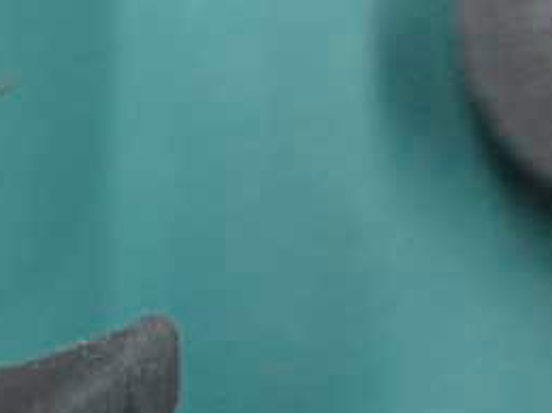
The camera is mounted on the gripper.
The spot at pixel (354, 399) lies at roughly 216 millimeters from the camera.
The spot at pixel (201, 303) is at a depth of 221 millimeters.
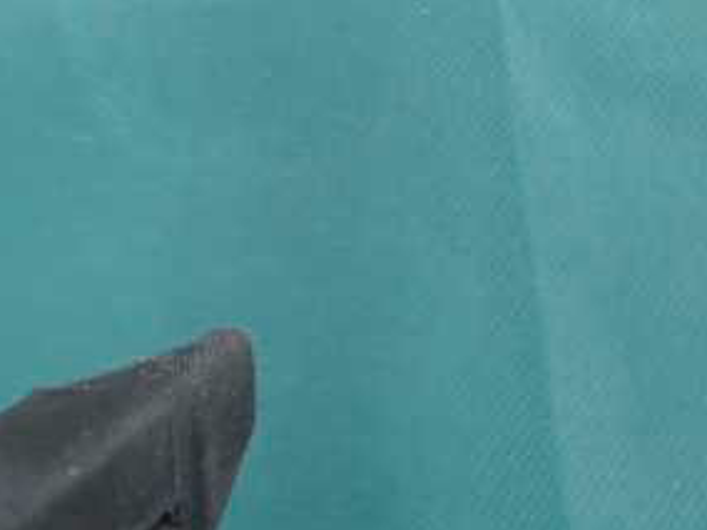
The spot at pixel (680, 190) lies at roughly 237 millimeters from the camera.
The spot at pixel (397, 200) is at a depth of 238 millimeters.
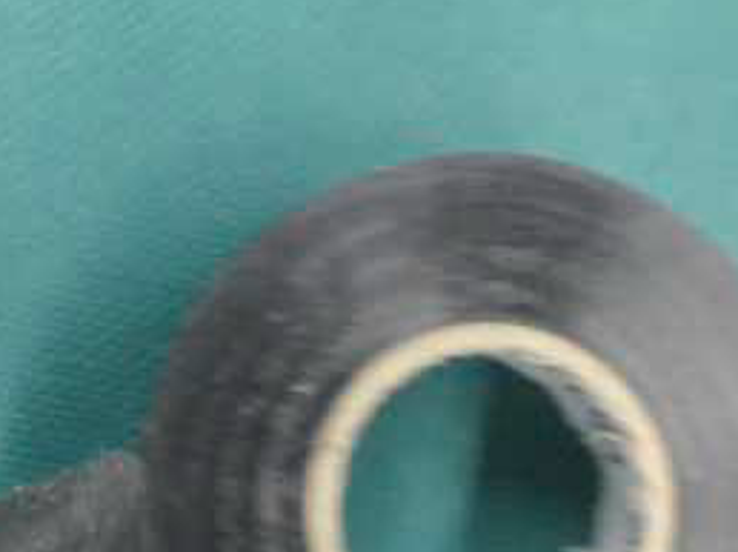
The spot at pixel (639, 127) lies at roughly 203 millimeters from the camera.
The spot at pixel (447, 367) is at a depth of 198 millimeters.
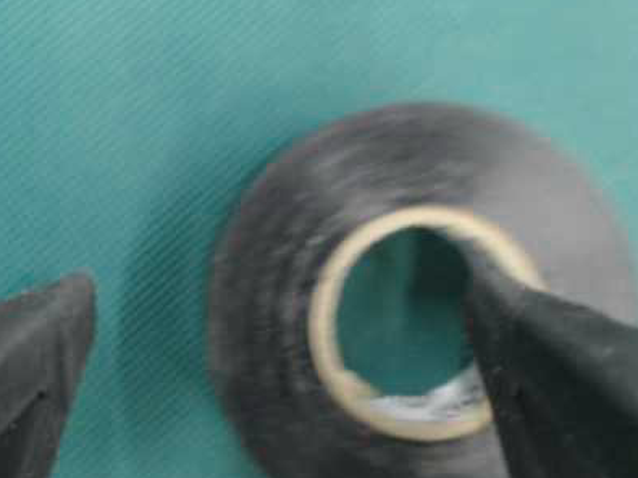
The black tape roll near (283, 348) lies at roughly 161 millimeters from the camera.
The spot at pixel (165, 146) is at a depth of 173 millimeters.
